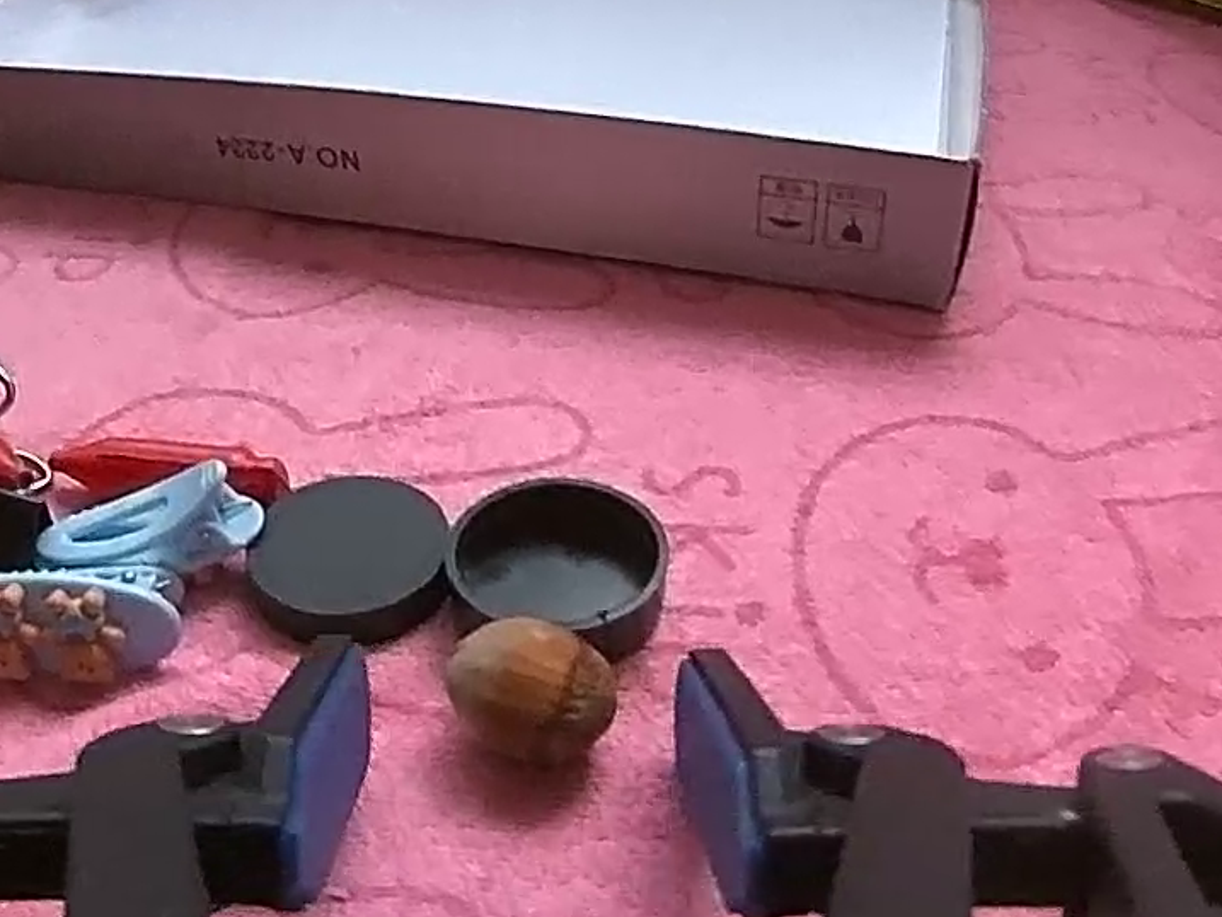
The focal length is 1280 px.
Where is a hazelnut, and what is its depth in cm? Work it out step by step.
Position in the image: (532, 687)
Endpoints: (464, 638), (597, 742)
Size in pixels = √((597 − 464)² + (742 − 638)²) = 169 px
Physical size ≈ 2.3 cm
Distance = focal length × physical size ÷ size in pixels = 1280 × 2.3 ÷ 169 = 17.4 cm
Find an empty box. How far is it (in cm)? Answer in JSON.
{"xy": [401, 167], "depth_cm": 28.1}
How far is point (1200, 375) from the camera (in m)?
0.24
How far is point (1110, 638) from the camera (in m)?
0.18
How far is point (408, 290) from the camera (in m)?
0.27
